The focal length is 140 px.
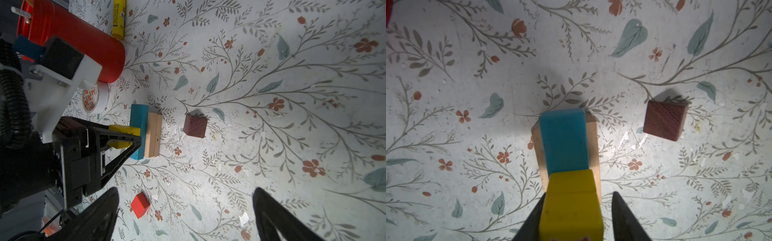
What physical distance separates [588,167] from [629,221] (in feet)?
0.126

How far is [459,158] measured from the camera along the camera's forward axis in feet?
0.461

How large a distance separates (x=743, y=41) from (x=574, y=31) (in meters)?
0.146

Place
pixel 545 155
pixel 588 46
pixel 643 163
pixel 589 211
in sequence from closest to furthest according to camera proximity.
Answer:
pixel 589 211, pixel 545 155, pixel 588 46, pixel 643 163

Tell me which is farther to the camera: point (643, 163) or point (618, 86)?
point (643, 163)

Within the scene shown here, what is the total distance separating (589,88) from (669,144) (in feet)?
0.328

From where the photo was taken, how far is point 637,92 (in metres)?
0.130

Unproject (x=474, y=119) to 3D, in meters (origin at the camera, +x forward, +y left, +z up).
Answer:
(0.130, 0.095, 0.001)

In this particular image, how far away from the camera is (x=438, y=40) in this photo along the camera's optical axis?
0.367ft

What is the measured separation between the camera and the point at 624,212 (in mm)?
74

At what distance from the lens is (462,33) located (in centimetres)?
11.1

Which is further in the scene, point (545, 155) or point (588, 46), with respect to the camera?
point (588, 46)

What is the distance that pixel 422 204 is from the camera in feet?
0.505

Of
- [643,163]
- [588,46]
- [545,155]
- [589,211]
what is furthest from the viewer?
[643,163]

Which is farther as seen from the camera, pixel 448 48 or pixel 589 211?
pixel 448 48

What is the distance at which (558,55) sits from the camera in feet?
0.388

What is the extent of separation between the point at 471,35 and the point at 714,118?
0.755 ft

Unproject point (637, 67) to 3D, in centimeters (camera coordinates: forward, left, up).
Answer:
(12.4, -5.2, 4.3)

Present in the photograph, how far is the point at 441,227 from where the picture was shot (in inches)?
6.45

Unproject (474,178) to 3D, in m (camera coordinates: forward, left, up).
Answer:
(0.148, 0.109, -0.057)

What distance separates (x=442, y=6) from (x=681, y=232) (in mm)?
328

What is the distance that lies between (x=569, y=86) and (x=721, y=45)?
0.137 meters

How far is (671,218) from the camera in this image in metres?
0.175
